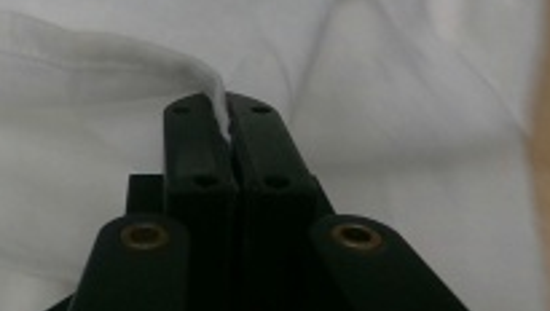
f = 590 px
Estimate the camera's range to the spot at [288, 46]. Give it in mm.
It's about 190 mm away.
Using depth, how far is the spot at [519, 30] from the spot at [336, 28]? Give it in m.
Best guess: 0.064 m.
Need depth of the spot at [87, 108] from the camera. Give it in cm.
That's 17.4 cm.
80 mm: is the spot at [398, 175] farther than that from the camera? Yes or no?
Yes
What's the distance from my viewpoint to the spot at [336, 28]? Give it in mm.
It's 200 mm away.
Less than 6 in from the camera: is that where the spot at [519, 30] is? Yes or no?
No
